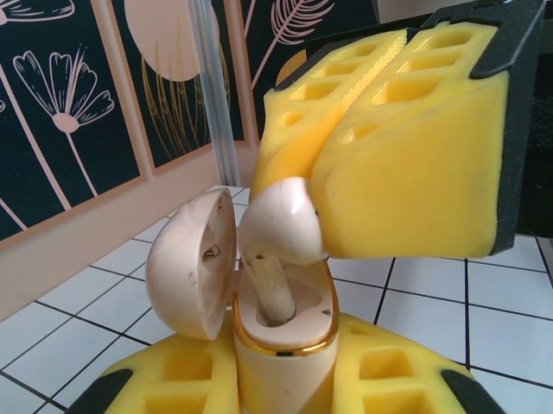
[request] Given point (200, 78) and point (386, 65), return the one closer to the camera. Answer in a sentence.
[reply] Point (386, 65) is nearer.
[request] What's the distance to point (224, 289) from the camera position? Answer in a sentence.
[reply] I'd estimate 3.2 in.
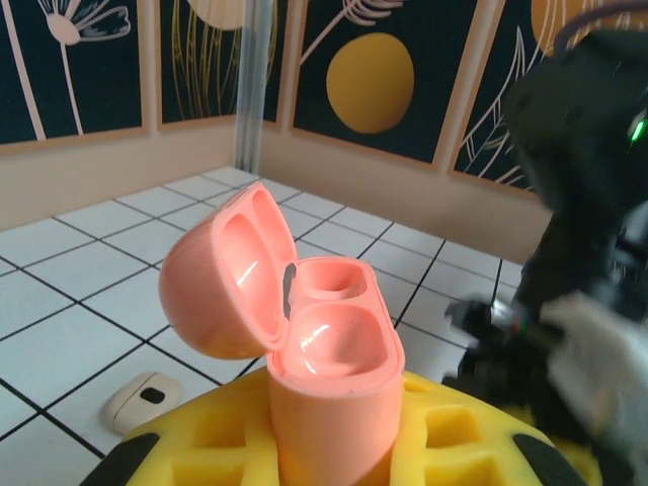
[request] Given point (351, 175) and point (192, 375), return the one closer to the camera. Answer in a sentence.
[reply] Point (192, 375) is nearer.
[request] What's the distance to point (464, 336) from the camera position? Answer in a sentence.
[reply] I'd estimate 18.8 in.
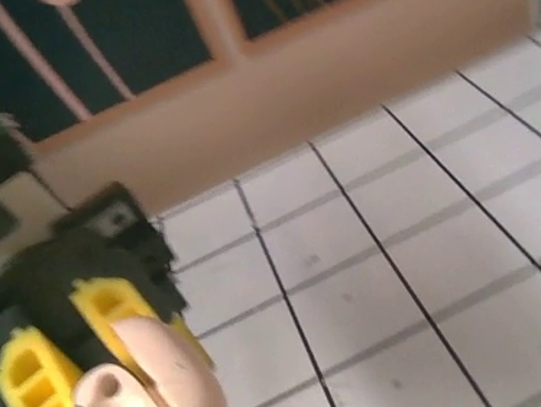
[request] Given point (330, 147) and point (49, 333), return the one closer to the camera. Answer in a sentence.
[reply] Point (49, 333) is nearer.
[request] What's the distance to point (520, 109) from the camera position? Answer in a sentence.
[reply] I'd estimate 23.6 in.
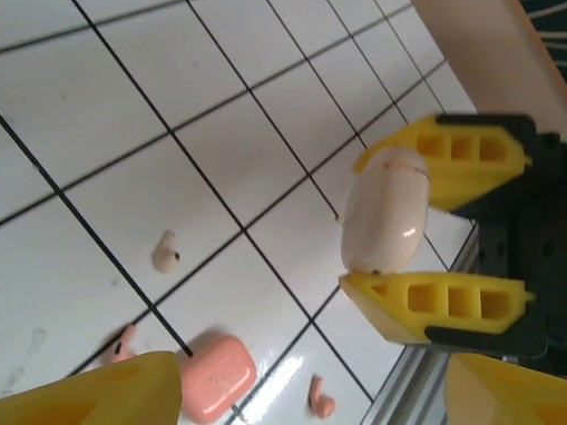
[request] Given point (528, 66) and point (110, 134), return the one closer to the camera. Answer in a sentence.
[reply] Point (110, 134) is nearer.
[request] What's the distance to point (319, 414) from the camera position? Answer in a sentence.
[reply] I'd estimate 14.1 in.
